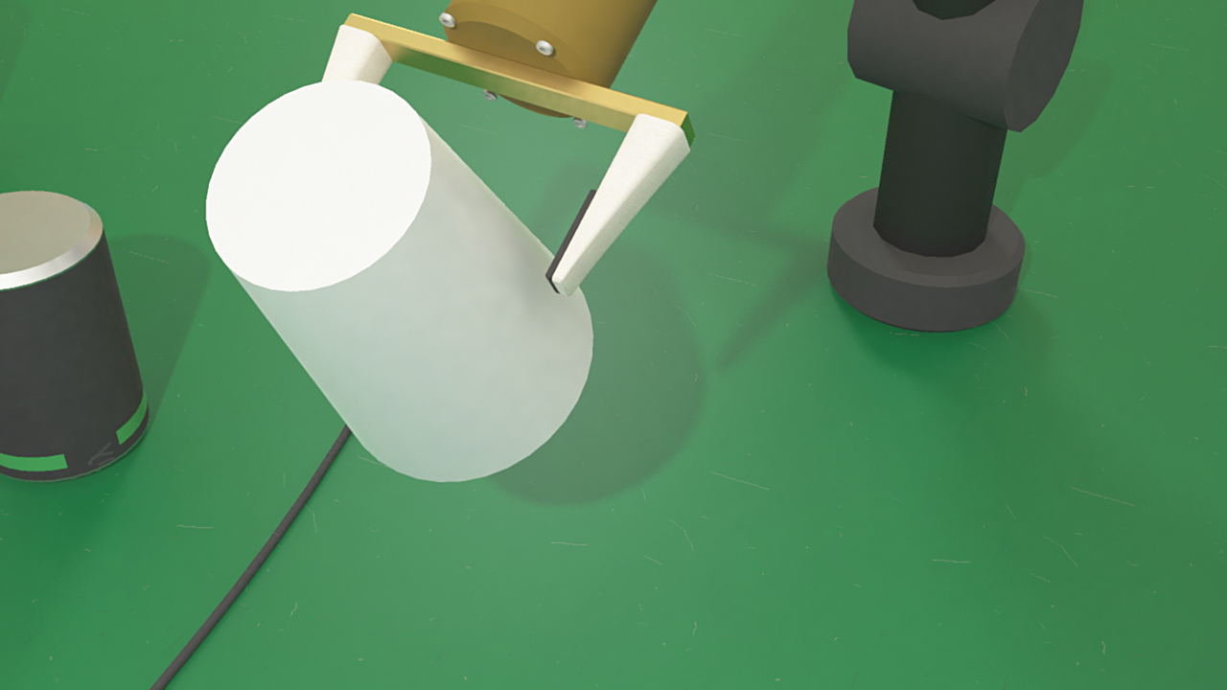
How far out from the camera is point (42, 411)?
573 millimetres

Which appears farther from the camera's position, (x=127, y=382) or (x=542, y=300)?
(x=127, y=382)

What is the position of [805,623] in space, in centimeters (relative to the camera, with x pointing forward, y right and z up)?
(54.1, 7.6, -11.1)

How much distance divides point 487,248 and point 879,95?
603 millimetres

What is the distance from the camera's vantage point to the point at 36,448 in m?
0.58

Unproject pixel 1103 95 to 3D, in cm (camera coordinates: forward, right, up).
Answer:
(91.7, 33.1, 16.9)

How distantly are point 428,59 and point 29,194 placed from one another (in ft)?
0.83

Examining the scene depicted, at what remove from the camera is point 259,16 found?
1.00 metres

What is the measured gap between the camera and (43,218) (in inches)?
22.43

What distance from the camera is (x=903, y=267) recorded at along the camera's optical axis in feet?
2.24

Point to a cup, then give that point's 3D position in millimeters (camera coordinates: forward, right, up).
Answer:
(399, 282), at (342, -54, 16)

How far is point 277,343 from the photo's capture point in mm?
684

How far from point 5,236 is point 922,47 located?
407 millimetres

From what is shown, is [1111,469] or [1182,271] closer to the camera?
[1111,469]

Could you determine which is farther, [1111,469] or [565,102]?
[1111,469]

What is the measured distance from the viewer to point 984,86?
61.3cm

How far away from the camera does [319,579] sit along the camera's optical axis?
557 millimetres

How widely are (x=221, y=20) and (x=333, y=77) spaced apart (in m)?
0.63
